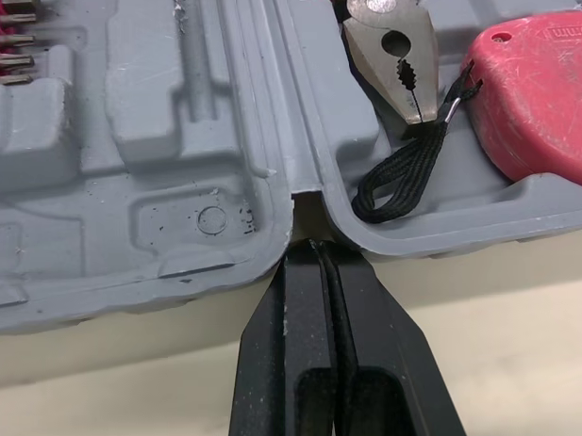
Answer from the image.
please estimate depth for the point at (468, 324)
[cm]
9.7 cm
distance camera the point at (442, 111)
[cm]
10.6 cm
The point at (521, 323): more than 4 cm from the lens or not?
yes
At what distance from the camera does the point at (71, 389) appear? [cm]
8.2 cm
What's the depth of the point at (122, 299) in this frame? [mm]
72 mm
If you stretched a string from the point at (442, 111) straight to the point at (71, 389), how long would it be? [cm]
11.9 cm
